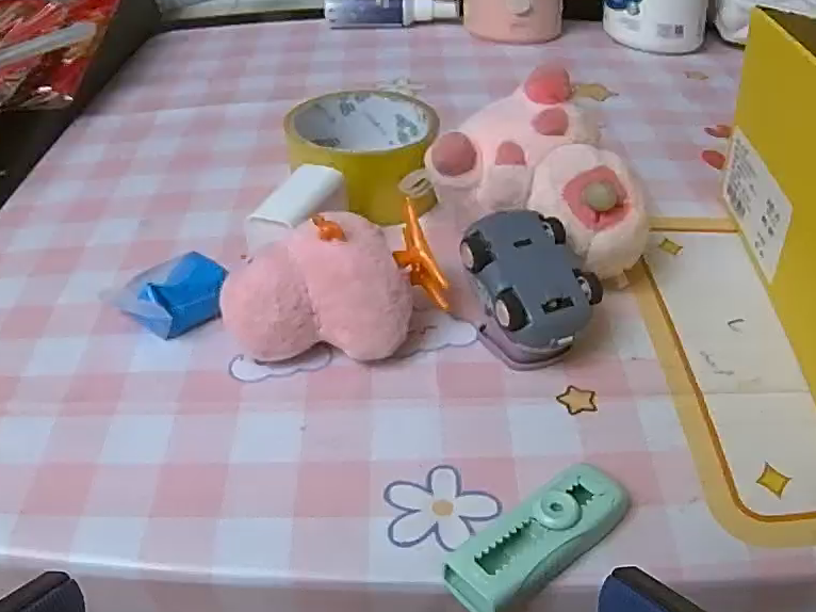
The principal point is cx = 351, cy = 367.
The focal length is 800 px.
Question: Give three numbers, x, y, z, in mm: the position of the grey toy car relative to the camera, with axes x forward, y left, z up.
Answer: [305, -74, 37]

